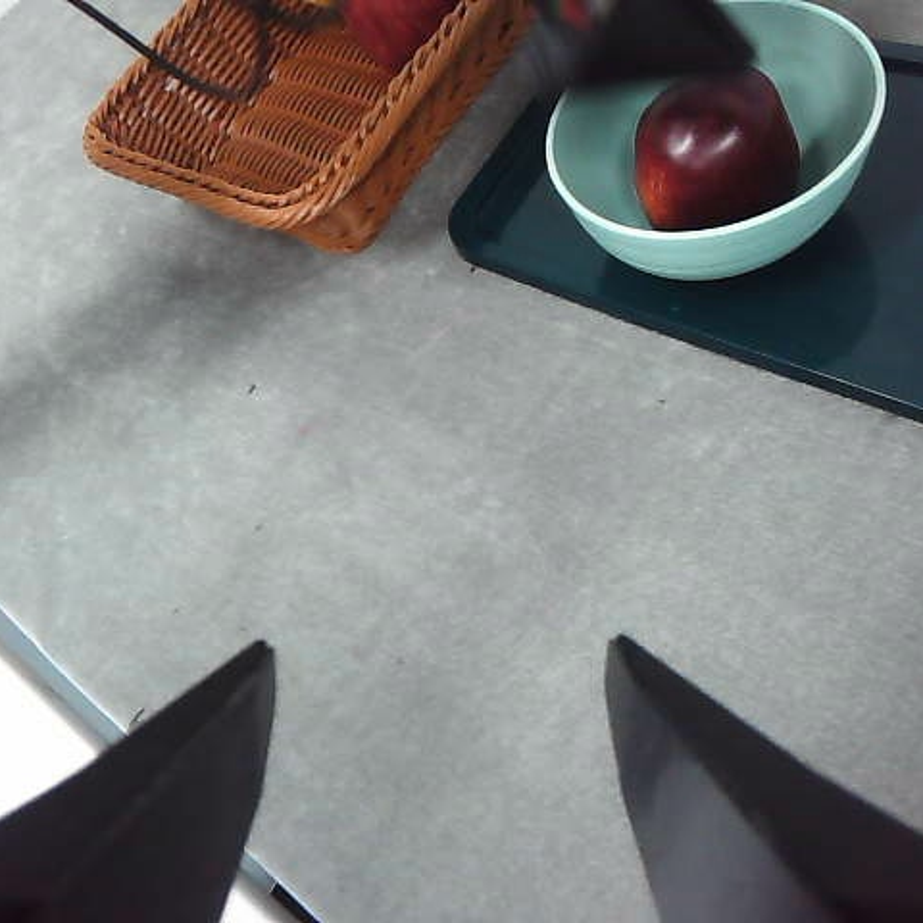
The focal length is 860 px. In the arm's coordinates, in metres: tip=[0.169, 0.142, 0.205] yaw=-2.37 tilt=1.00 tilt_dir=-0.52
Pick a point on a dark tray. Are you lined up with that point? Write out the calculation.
Dark tray: pixel (902, 312)
Going straight down, the gripper lands at: (671, 855)
Error right in the picture ≈ 0.110 m
Error up in the picture ≈ 0.176 m
Picture right, in the arm's axes = (cos(yaw), sin(yaw)) = (cos(-2.37), sin(-2.37)) = (-0.717, -0.697)
Picture up, in the arm's axes = (-sin(yaw), cos(yaw)) = (0.697, -0.717)
Move = error right × picture right + error up × picture up = 0.110 × (-0.717, -0.697) + 0.176 × (0.697, -0.717) = (0.044, -0.203) m
Target = tip + move = (0.169, 0.142) + (0.044, -0.203) = (0.213, -0.061) m
Distance to move = √(0.044² + (-0.203)²) = 0.208 m
Lined up (within 0.02 m)? 0.208 ≥ 0.02, so no
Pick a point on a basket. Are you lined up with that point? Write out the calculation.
Basket: pixel (299, 162)
Going straight down, the gripper lands at: (671, 855)
Error right in the picture ≈ -0.148 m
Error up in the picture ≈ 0.355 m
Picture right, in the arm's axes = (cos(yaw), sin(yaw)) = (cos(-2.37), sin(-2.37)) = (-0.717, -0.697)
Picture up, in the arm's axes = (-sin(yaw), cos(yaw)) = (0.697, -0.717)
Move = error right × picture right + error up × picture up = -0.148 × (-0.717, -0.697) + 0.355 × (0.697, -0.717) = (0.354, -0.151) m
Target = tip + move = (0.169, 0.142) + (0.354, -0.151) = (0.523, -0.009) m
Distance to move = √(0.354² + (-0.151)²) = 0.385 m
Lined up (within 0.02 m)? 0.385 ≥ 0.02, so no
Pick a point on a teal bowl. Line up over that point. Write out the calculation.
Teal bowl: pixel (825, 68)
Going straight down, the gripper lands at: (671, 855)
Error right in the picture ≈ 0.103 m
Error up in the picture ≈ 0.261 m
Picture right, in the arm's axes = (cos(yaw), sin(yaw)) = (cos(-2.37), sin(-2.37)) = (-0.717, -0.697)
Picture up, in the arm's axes = (-sin(yaw), cos(yaw)) = (0.697, -0.717)
Move = error right × picture right + error up × picture up = 0.103 × (-0.717, -0.697) + 0.261 × (0.697, -0.717) = (0.108, -0.259) m
Target = tip + move = (0.169, 0.142) + (0.108, -0.259) = (0.277, -0.117) m
Distance to move = √(0.108² + (-0.259)²) = 0.281 m
Lined up already (within 0.02 m)? 0.281 ≥ 0.02, so no
